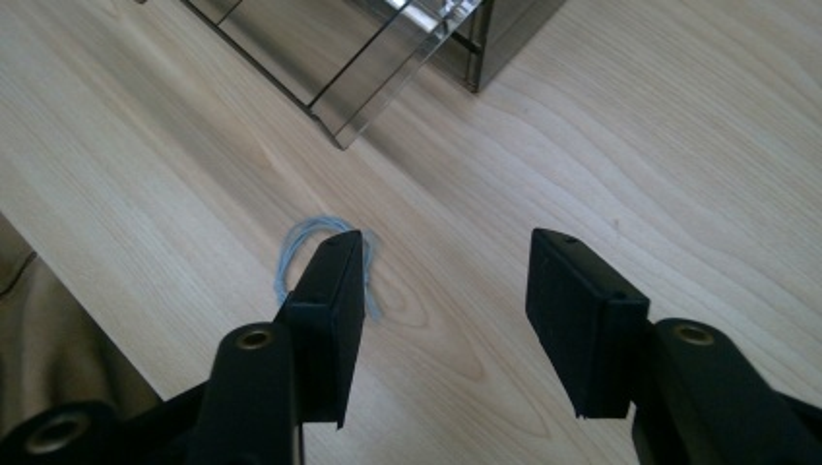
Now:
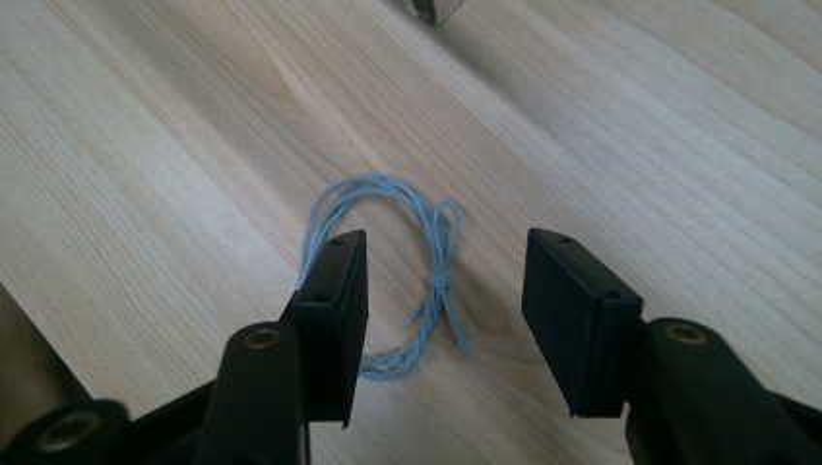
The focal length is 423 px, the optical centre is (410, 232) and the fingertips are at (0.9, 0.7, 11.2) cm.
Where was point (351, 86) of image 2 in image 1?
[310, 162]
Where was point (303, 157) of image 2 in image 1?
[279, 206]
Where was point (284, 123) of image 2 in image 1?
[267, 185]
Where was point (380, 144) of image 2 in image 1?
[328, 198]
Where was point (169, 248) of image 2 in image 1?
[190, 265]
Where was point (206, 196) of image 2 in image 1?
[215, 230]
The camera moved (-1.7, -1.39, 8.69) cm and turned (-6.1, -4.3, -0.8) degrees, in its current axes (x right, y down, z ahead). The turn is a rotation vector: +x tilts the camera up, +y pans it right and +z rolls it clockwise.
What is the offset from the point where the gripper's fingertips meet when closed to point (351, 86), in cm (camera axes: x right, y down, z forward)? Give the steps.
In image 1: (310, 162)
Lens distortion: small
With the camera's turn undone = (310, 162) rotated by (6.1, 4.3, 0.8) degrees = (342, 115)
Disparity in y = 115 - 86 = 29 px
Pixels from centre = 115 - 232 = -117 px
Depth = (focal length * move down - pixels from centre * move ahead) / disparity = (423 * (-1.39) - (-117) * 8.69) / 29 = (-587.97 - (-1016.73)) / 29 = 428.76 / 29 = 14.8 cm
Right of the camera = (x - centre x) * depth / focal length = (351 - 410) * 14.8 / 423 = -2.1 cm
Down from the camera = (y - centre y) * depth / focal length = (86 - 232) * 14.8 / 423 = -5.1 cm
From the fingertips = (right, down, depth) - fingertips = (-2.1, -5.1, 14.8) - (0.9, 0.7, 11.2) = (-3.0, -5.8, 3.6) cm
Is that point where the fingertips would close? no
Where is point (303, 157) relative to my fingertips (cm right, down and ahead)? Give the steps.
In image 1: (279, 206)
Lens distortion: small
With the camera's turn undone = (279, 206) rotated by (6.1, 4.3, 0.8) degrees = (312, 160)
Disparity in x = 312 - 303 = 9 px, too small to triangulate
Depth ≈ 14.1 cm
Right of the camera = (x - centre x) * depth / focal length = (303 - 410) * 14.1 / 423 = -3.6 cm
Down from the camera = (y - centre y) * depth / focal length = (157 - 232) * 14.1 / 423 = -2.5 cm
From the fingertips = (right, down, depth) - fingertips = (-3.6, -2.5, 14.1) - (0.9, 0.7, 11.2) = (-4.5, -3.2, 2.9) cm
Is that point where the fingertips would close? no
